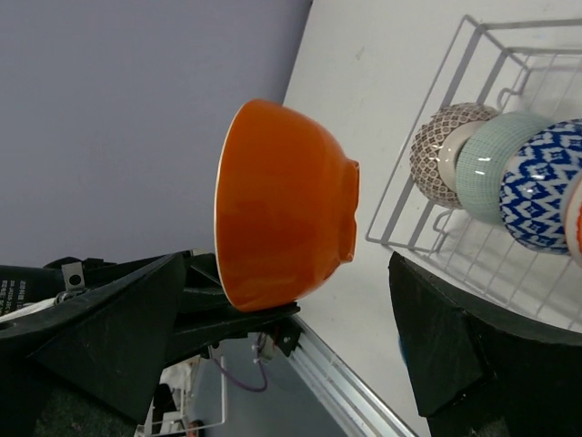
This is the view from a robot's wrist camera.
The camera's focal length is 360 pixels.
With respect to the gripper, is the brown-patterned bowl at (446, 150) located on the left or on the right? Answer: Right, as far as I can tell.
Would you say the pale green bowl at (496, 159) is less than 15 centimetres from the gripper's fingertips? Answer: No
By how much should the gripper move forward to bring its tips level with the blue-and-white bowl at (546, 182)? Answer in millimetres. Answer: Around 112 millimetres forward.
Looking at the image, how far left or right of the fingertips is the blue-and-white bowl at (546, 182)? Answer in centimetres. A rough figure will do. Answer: Probably 19 centimetres right.
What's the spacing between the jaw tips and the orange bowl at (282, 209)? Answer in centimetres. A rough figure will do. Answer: Roughly 2 centimetres.
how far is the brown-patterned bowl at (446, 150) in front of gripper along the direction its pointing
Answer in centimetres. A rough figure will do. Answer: 19 centimetres forward.
